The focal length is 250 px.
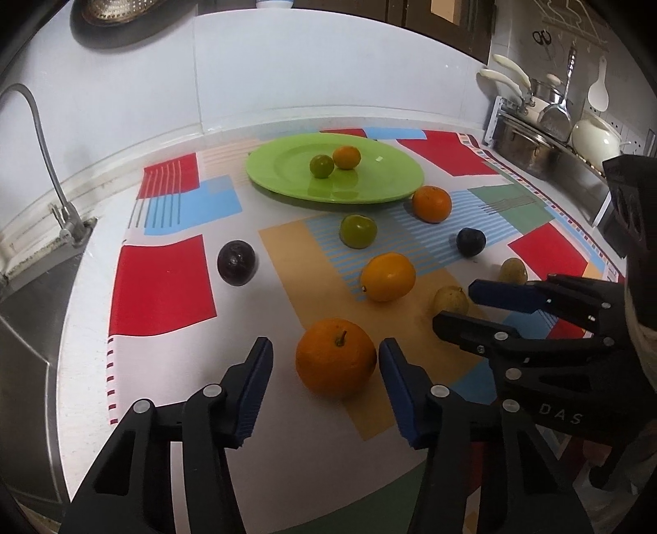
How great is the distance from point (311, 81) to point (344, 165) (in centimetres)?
19.1

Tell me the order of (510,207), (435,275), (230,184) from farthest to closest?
(510,207), (230,184), (435,275)

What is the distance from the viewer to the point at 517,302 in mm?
132

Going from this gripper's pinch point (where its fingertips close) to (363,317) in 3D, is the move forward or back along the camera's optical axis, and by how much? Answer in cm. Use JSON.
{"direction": "forward", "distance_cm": 2.9}

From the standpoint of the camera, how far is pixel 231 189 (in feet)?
0.861

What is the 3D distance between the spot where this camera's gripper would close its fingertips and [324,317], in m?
0.030

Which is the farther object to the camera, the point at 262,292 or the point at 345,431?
the point at 262,292

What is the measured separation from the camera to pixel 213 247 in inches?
7.75

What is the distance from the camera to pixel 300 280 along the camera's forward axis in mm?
178

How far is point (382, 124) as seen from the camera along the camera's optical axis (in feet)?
1.352

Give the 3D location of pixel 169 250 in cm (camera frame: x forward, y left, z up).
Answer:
(19.0, 13.7, 2.5)

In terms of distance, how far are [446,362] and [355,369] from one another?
2.80 inches

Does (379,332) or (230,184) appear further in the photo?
(230,184)

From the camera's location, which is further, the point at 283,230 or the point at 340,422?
the point at 283,230

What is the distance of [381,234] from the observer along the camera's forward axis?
218mm

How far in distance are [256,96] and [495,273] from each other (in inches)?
15.61

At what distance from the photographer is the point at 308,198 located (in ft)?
0.713

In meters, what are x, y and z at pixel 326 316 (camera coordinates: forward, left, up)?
(0.159, -0.001, -0.024)

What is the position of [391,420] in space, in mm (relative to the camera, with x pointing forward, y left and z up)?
(116, -35, -76)

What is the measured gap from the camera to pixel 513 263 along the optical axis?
0.172 metres

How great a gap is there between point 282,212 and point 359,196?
0.247ft

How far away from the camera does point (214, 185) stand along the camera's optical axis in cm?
27.0

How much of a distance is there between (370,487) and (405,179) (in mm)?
291

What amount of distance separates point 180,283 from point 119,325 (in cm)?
5.9

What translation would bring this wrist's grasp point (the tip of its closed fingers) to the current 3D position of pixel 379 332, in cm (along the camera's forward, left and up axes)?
(2.2, -3.4, 0.1)

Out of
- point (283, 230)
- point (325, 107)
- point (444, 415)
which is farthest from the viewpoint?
point (325, 107)

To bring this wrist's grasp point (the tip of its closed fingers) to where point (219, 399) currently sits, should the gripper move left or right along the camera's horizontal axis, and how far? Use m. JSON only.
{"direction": "left", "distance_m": 0.034}
